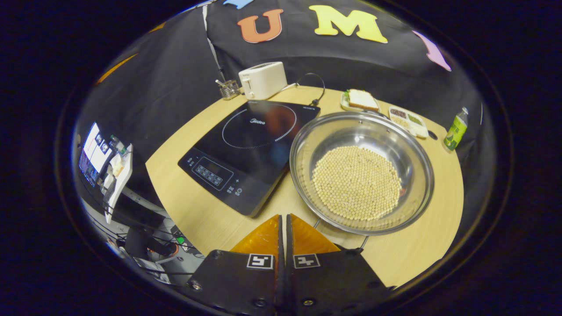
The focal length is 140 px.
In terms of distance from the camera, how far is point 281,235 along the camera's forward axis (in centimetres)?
9.8

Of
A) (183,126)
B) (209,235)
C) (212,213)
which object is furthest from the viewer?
(183,126)

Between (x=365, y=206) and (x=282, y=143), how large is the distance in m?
0.205

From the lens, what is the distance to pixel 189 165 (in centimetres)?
26.2

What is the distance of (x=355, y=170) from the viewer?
0.818ft

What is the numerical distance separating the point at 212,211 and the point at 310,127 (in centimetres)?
27.0

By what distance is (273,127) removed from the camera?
313 mm

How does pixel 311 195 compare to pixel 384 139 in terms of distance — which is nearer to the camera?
pixel 311 195

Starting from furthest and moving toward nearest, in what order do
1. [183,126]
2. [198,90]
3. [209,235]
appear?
[198,90] > [183,126] > [209,235]

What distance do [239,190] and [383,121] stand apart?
0.332 meters

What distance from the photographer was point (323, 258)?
6.1cm

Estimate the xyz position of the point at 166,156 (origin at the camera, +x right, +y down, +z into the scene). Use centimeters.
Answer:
(-42.1, -2.0, 38.3)

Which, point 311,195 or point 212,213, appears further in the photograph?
point 212,213

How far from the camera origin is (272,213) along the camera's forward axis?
0.232 meters

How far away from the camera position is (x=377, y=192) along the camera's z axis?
0.699ft

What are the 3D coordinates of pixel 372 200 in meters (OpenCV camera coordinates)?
(0.160, 0.079, 0.204)

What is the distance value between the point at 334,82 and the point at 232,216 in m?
0.789

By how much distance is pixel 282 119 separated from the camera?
331 mm

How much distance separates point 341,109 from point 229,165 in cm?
42.8

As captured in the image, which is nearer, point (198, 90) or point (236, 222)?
point (236, 222)

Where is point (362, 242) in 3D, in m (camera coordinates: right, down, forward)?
(0.131, 0.152, 0.167)

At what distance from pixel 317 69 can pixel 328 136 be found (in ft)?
1.908

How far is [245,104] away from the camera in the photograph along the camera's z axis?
0.420m
